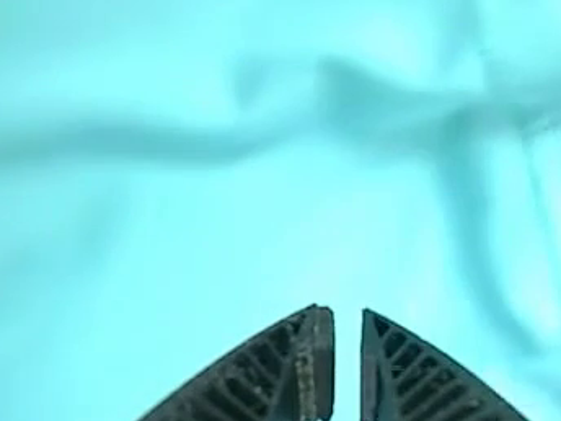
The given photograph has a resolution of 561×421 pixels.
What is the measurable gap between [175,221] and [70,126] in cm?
3.3

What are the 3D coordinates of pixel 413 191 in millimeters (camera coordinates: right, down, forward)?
(33, -5, 184)

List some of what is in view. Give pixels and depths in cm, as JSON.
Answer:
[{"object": "teal shirt", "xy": [220, 157], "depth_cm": 18.6}]

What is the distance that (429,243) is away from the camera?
182 mm

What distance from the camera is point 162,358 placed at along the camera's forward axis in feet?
0.61

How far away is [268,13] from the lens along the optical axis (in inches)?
7.22

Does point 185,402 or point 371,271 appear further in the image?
point 371,271

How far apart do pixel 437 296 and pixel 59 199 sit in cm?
9.6

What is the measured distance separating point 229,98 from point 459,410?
0.11 metres

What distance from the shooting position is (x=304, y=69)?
0.18 m

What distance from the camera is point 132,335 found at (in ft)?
0.61

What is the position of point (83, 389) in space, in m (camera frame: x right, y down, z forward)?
(-0.047, 0.043, 0.186)

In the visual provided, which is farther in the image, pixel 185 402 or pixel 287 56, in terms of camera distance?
pixel 287 56

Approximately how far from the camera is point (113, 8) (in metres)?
0.19

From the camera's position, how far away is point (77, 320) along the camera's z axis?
0.613ft

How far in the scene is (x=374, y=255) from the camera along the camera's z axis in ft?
0.60

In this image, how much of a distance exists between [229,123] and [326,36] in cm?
3.2
